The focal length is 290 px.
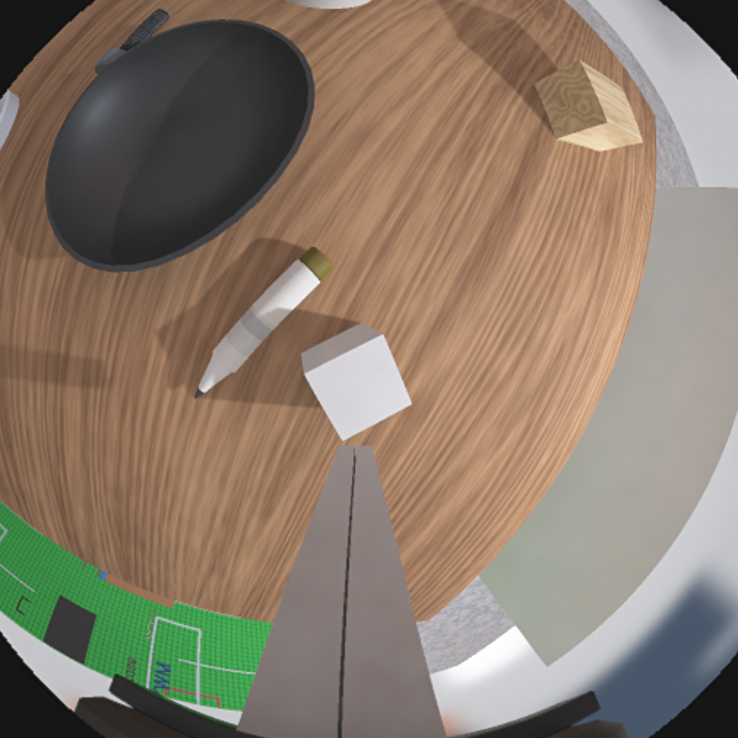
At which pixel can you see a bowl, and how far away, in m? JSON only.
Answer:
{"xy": [183, 148], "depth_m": 0.103}

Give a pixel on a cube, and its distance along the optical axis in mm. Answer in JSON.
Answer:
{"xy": [355, 379], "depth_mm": 132}

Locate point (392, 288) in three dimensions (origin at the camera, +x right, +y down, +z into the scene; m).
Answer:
(0.014, -0.048, 0.165)

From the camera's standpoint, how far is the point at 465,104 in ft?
0.447

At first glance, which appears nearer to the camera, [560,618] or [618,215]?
[618,215]

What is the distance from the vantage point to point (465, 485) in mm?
232

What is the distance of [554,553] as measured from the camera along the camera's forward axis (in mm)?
377

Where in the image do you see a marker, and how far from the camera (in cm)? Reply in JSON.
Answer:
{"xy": [265, 316], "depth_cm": 13.4}

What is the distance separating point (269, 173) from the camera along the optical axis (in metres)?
0.107

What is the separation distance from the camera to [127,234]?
101 mm

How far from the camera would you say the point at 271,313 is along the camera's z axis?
5.31 inches

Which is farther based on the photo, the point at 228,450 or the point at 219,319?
the point at 228,450

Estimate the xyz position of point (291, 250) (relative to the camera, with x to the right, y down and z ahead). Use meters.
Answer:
(-0.043, -0.064, 0.144)

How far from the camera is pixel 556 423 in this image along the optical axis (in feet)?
0.811

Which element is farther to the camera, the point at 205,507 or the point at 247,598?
the point at 247,598

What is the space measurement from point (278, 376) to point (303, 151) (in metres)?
0.133

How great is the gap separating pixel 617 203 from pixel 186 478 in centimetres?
48.8

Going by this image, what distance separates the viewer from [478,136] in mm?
147

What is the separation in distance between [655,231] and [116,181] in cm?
86.1

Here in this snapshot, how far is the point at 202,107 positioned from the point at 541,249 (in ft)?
0.847

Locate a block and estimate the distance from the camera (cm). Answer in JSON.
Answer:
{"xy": [575, 120], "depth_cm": 13.0}
